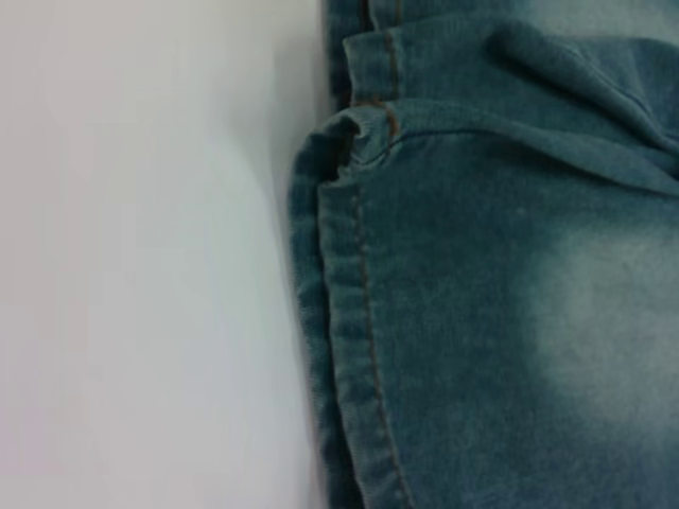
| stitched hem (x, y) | (355, 351) |
